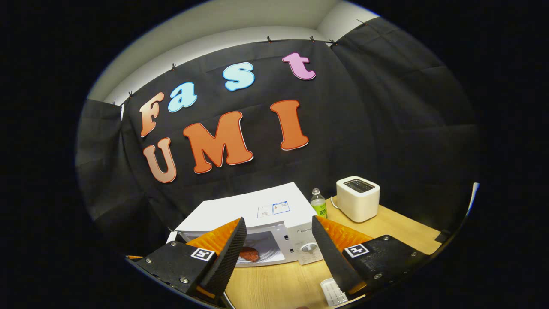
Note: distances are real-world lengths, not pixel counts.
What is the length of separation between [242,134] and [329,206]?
64.8cm

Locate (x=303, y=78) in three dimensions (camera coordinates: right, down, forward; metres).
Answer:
(0.177, -0.577, 0.733)

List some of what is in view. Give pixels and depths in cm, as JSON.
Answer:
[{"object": "white toaster", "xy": [358, 198], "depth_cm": 43.4}, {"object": "microwave", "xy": [253, 212], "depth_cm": 37.0}, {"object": "green-labelled bottle", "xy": [317, 202], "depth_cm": 51.0}]

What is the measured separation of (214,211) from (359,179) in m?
0.640

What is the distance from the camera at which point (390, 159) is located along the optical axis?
2.239 ft

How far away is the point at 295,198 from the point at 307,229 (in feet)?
0.488

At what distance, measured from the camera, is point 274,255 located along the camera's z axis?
1.157 feet

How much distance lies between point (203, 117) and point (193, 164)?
0.316 meters

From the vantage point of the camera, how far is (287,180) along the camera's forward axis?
78.7 cm

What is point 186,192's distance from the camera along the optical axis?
72.8 centimetres

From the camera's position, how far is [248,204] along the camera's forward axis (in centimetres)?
44.0

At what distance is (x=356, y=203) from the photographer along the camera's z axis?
1.465ft

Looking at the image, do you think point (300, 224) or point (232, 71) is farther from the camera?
point (232, 71)

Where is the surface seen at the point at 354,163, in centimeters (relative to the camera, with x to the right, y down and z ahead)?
(52.6, 4.1, 81.7)

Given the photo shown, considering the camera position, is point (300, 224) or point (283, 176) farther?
point (283, 176)

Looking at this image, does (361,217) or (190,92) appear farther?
(190,92)

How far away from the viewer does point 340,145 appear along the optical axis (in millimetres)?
797

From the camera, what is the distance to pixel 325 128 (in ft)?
2.553
